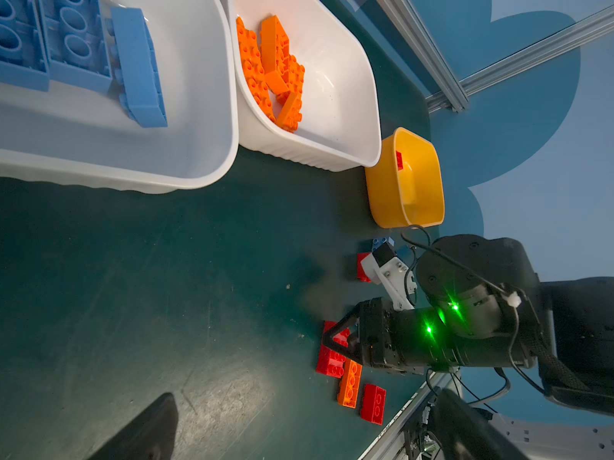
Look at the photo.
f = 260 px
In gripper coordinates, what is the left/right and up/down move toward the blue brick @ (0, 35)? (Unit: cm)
left: 16.7, up: 12.0
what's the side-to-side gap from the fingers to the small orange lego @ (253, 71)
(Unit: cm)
left: 5.5
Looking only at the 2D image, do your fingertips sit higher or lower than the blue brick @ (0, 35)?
lower
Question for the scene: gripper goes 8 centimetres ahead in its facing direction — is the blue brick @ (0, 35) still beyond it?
yes
